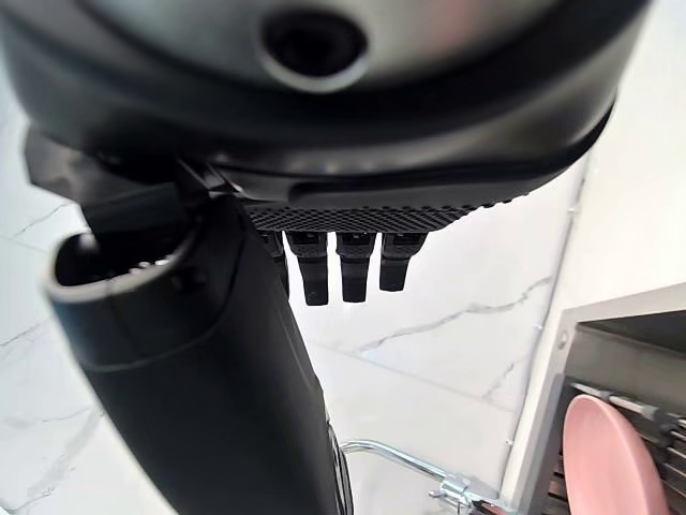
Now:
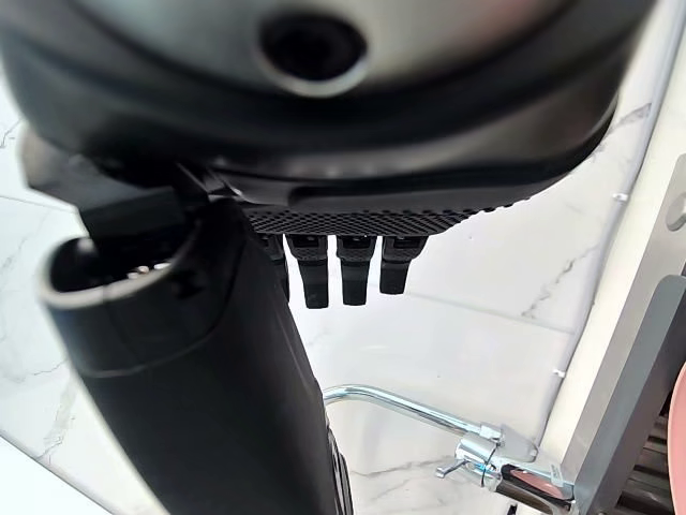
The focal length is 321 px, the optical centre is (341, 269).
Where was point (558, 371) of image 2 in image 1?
[508, 440]
